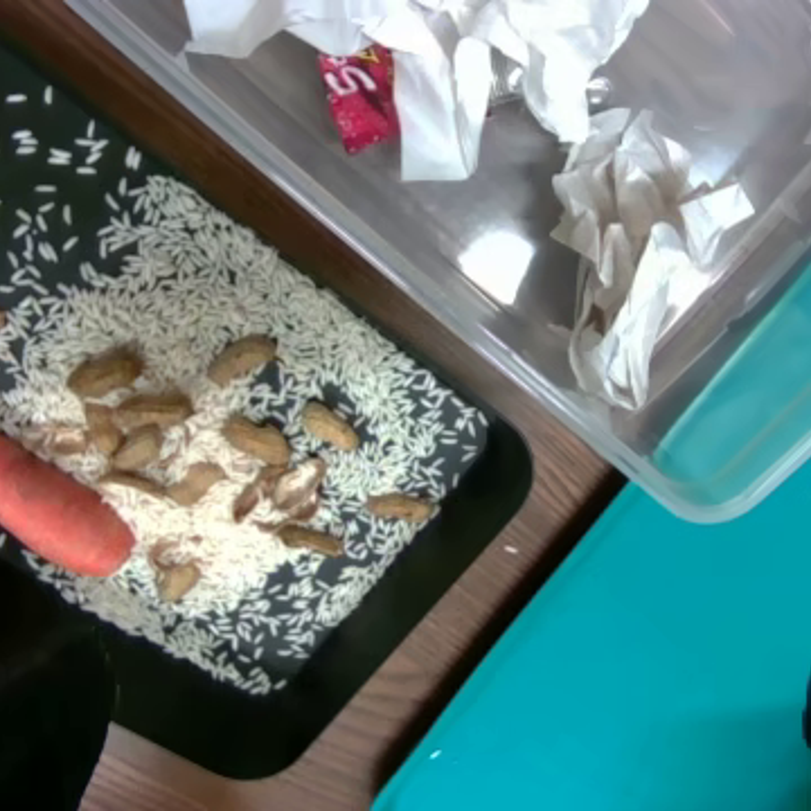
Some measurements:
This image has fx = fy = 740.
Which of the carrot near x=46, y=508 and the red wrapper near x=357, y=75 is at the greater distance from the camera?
The carrot is more distant.
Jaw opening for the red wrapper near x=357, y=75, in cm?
I'd estimate 2.0 cm.
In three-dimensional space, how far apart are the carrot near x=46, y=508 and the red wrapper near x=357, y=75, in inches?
approx 7.5 in
